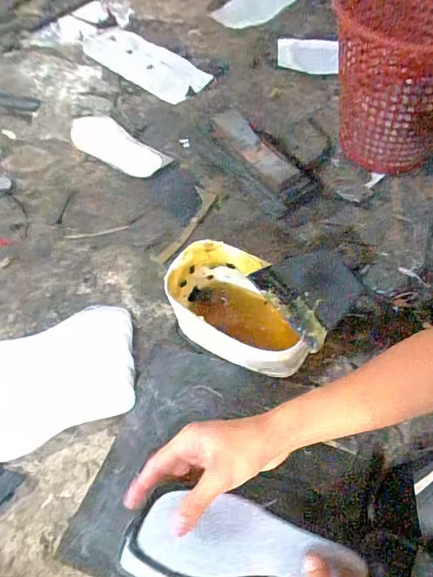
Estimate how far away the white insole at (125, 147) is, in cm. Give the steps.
Endpoints: (72, 120), (164, 166)
Physical size ≈ 19.7 cm
Size in pixels = sqrt((164 - 72)^2 + (166 - 120)^2) = 103 px
Focal length ≈ 420 px
Depth = focal length * physical size / size in pixels = 420 * 19.7 / 103 = 80.3 cm
